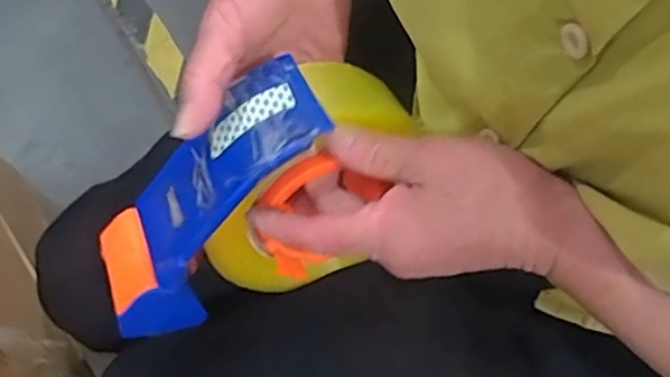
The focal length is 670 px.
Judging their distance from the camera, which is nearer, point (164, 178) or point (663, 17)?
point (663, 17)

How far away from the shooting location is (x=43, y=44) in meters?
0.900

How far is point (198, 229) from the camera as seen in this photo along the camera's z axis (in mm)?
306

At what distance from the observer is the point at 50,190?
84.1 cm

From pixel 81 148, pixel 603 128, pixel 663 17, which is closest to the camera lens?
pixel 663 17

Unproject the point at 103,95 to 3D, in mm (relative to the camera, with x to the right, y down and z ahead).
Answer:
(-310, -124, 900)

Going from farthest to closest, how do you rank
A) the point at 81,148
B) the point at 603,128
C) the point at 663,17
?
the point at 81,148 > the point at 603,128 > the point at 663,17

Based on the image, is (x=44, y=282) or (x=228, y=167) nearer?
(x=228, y=167)

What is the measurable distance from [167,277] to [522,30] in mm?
192

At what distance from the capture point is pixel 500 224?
0.875 ft

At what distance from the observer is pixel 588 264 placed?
0.261 metres

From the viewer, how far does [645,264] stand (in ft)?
0.734

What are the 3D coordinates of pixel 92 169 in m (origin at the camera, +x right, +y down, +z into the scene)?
(-0.313, -0.024, 0.866)

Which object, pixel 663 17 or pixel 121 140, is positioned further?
pixel 121 140

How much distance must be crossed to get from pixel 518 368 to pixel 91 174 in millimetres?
668

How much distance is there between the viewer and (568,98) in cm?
24.2

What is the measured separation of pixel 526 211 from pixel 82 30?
0.810 m

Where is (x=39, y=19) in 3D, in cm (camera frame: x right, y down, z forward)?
(-40.0, -22.9, 91.0)

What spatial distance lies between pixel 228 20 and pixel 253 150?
58 millimetres

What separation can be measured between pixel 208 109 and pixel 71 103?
66.5cm

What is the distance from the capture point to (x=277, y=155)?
0.952 feet

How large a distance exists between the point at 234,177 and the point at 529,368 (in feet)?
0.594

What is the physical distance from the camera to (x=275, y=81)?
312 mm
